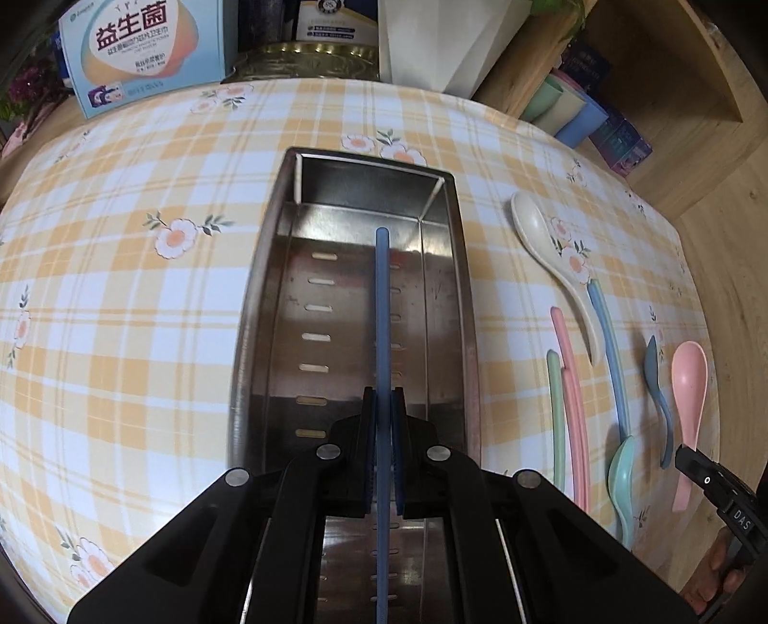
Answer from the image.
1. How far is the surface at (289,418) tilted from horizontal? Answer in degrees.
2 degrees
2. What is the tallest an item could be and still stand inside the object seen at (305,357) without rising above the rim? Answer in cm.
4.0 cm
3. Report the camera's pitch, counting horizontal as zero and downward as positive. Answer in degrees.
65 degrees
